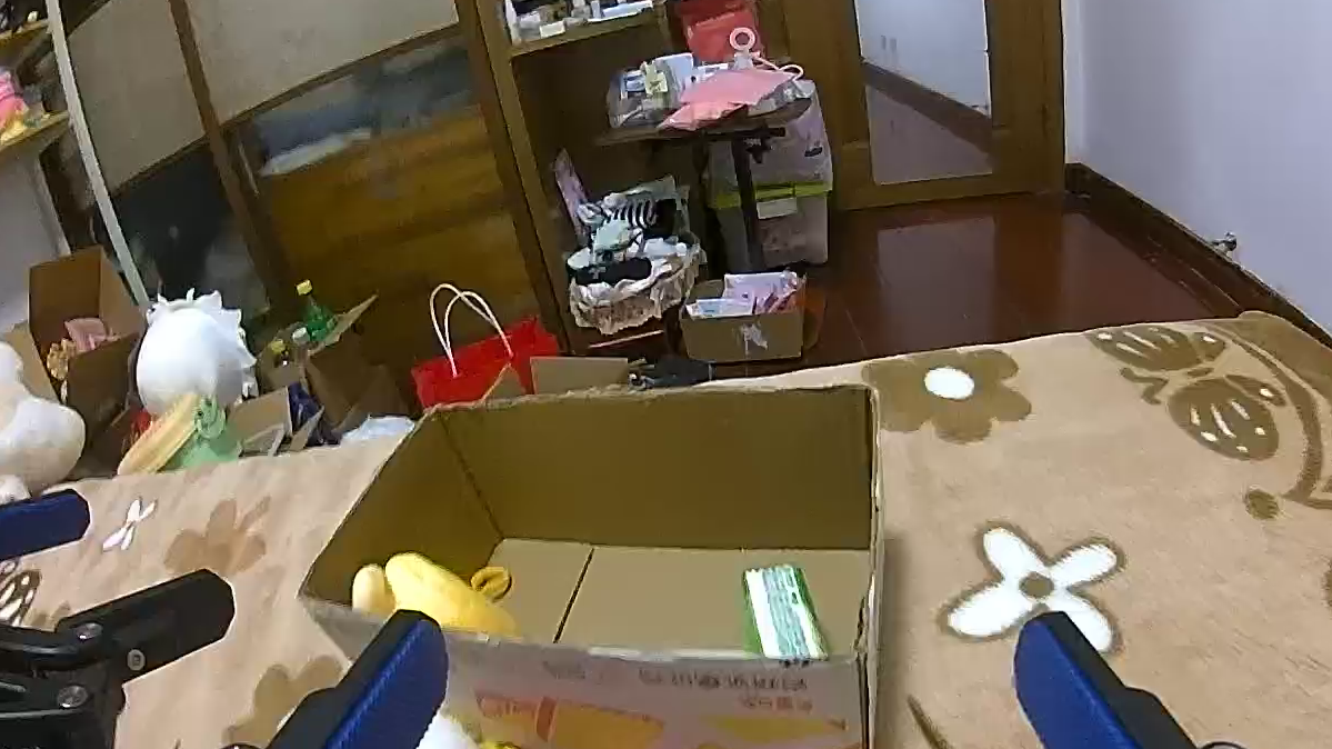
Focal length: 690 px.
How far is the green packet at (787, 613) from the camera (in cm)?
28.0
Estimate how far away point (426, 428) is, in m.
0.352
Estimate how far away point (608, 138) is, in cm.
119.8
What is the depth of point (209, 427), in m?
0.779
